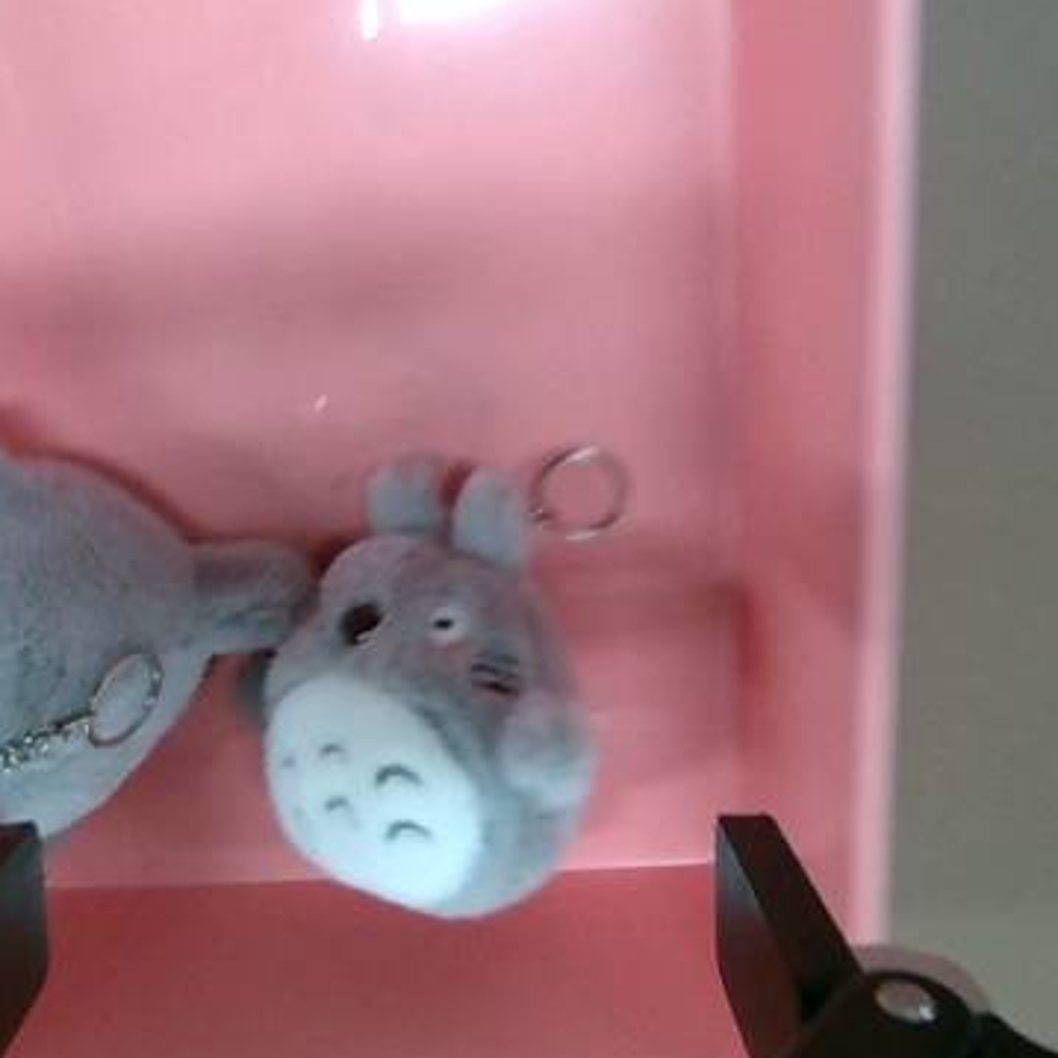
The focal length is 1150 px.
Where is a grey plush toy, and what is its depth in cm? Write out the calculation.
Position in the image: (419, 705)
Opposite edges: (364, 540), (476, 915)
Size in the image = √((476 - 364)² + (915 - 540)²) = 391 px
Actual size ≈ 9.4 cm
Distance from the camera = focal length · actual size / size in the image = 1150 · 9.4 / 391 = 27.6 cm
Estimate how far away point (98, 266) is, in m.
0.298
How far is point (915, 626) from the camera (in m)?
0.319
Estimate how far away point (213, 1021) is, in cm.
30.9
